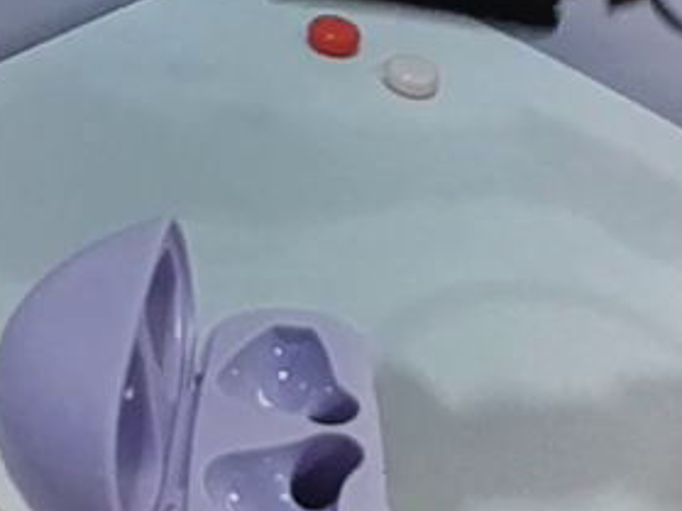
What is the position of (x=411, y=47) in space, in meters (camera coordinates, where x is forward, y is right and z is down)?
(0.769, 0.068, -0.195)

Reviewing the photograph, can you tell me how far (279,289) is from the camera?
520 millimetres

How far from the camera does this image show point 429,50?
0.771 metres

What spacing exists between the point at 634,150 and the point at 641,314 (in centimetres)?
21.1

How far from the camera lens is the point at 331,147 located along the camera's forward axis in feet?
2.080

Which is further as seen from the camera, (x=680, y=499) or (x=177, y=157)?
(x=177, y=157)

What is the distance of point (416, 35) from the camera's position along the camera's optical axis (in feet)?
2.599

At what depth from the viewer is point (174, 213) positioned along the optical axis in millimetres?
544

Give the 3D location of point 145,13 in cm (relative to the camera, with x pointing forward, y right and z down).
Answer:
(70.9, -17.5, -21.5)

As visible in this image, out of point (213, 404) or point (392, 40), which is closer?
point (213, 404)

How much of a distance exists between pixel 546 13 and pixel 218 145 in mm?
419

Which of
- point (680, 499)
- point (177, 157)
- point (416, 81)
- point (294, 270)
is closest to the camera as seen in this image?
point (680, 499)

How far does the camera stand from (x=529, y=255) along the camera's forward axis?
0.597 meters

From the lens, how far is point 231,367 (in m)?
0.094

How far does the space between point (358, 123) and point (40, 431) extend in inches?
23.72

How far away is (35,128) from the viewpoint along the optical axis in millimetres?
568

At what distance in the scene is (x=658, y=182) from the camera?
2.317 feet

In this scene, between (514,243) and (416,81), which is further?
(416,81)

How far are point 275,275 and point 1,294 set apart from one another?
0.170 m

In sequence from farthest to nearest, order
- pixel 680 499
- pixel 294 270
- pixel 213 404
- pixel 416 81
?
1. pixel 416 81
2. pixel 294 270
3. pixel 680 499
4. pixel 213 404

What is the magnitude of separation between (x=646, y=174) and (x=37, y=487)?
70.8 centimetres

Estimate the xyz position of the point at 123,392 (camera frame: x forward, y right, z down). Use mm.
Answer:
(74, -20, 13)

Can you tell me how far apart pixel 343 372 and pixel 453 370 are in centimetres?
42.2
